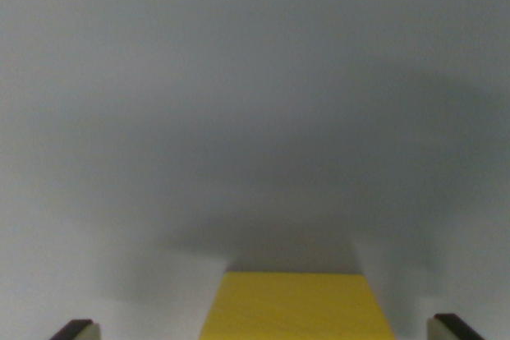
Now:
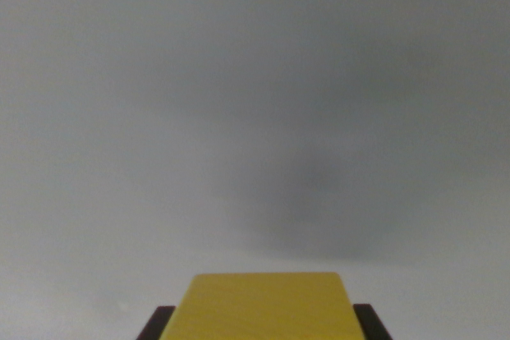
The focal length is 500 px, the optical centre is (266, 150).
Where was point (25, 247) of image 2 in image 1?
out of view
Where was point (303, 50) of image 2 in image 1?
out of view
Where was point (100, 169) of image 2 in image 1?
[41, 147]
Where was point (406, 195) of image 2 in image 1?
[463, 182]
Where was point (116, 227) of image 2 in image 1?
[63, 228]
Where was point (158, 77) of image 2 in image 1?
[119, 19]
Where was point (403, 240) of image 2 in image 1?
[458, 244]
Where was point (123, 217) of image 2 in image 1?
[73, 213]
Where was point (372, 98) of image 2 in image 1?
[416, 47]
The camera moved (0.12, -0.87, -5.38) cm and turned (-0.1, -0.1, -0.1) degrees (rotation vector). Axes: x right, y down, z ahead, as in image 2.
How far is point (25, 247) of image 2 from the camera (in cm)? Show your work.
Match in image 1: out of view, so can't triangulate
Depth by eye: about 20.3 cm
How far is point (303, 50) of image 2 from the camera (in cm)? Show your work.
Match in image 1: out of view, so can't triangulate
Depth by eye: about 19.3 cm
